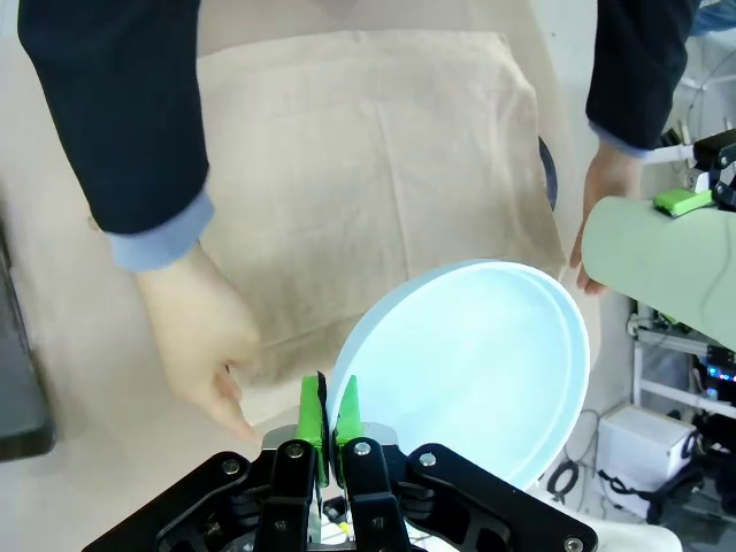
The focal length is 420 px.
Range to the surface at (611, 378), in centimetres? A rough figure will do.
185 centimetres.
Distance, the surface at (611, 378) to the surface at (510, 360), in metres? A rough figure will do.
2.13 metres.
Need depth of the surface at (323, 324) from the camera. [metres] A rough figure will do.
0.41 metres.
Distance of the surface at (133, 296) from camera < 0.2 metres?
No.
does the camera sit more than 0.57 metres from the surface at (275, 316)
No.
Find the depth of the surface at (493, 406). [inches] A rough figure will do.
7 inches.
